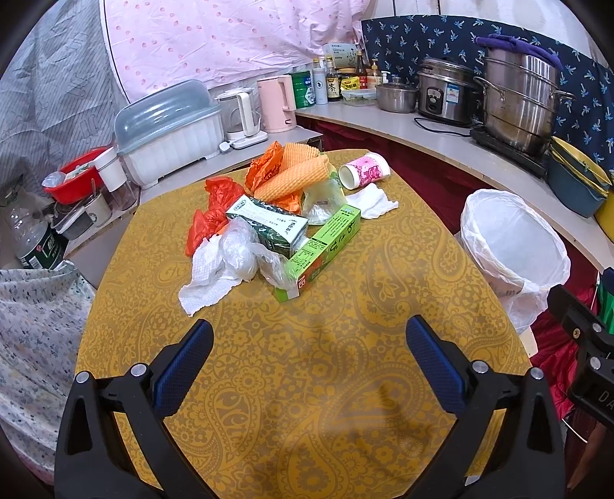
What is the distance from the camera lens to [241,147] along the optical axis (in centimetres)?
79.7

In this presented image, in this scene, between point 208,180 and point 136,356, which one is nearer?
point 136,356

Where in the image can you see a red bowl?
(76, 180)

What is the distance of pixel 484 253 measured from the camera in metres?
0.287

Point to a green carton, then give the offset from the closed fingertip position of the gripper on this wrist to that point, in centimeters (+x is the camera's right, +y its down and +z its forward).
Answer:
(321, 250), offset (1.6, -3.4, 16.6)

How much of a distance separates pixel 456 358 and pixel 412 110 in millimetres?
1054

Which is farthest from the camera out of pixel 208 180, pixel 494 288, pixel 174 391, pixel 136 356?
pixel 208 180

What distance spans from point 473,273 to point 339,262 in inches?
8.01

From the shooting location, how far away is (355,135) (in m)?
0.771

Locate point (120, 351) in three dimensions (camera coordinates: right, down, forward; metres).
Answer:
(-0.284, 0.155, 0.248)

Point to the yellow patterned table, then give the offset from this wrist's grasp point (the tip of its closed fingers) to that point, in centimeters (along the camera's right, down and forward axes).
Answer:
(307, 376), offset (0.0, 10.0, 9.3)

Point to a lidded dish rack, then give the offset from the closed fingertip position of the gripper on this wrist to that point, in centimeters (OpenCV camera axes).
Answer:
[168, 134], offset (-45.8, -41.0, 48.2)

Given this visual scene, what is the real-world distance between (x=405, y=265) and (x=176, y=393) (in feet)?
1.005

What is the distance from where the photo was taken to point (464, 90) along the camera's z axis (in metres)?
0.580

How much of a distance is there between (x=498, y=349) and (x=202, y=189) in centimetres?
67.9

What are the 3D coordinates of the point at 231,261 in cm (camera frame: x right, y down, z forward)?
(-9.1, 1.4, 27.1)

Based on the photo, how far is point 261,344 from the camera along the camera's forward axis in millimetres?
257

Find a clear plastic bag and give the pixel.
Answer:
[245,253]

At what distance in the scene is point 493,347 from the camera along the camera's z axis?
20.2cm

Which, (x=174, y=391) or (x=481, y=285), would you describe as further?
(x=481, y=285)

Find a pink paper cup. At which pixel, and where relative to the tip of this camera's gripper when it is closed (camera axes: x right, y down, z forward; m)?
(365, 171), offset (0.110, -0.184, 0.298)

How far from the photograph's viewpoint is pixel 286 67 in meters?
0.914

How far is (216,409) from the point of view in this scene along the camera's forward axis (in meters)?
0.201
